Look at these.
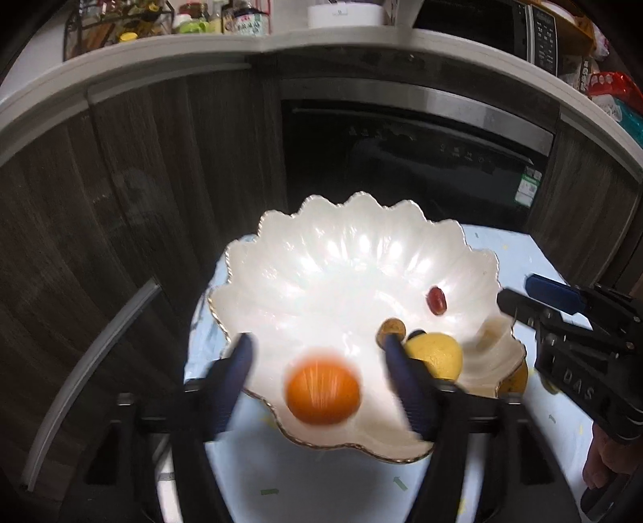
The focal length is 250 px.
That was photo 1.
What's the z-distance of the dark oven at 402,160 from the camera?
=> 44.8 cm
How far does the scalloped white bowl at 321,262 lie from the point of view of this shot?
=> 28.7 cm
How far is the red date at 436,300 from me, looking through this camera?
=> 24.3 cm
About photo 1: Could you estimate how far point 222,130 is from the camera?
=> 39.8 cm
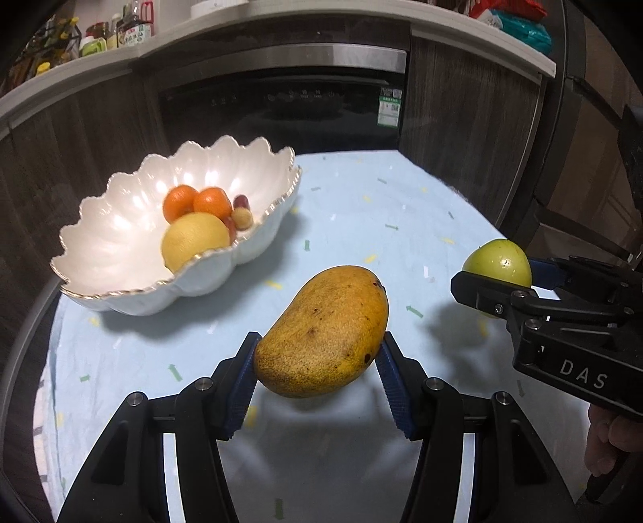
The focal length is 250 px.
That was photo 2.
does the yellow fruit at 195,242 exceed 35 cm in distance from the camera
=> no
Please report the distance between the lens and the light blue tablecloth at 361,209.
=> 28.5 cm
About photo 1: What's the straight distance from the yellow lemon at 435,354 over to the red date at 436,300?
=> 9.9 cm
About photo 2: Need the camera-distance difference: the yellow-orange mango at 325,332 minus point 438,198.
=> -20.8 cm
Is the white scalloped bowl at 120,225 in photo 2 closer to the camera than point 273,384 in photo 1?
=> no
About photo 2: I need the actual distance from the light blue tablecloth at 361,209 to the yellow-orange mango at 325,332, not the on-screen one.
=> 21.9 cm
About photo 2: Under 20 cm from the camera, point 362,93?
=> no
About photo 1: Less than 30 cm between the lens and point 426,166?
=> no
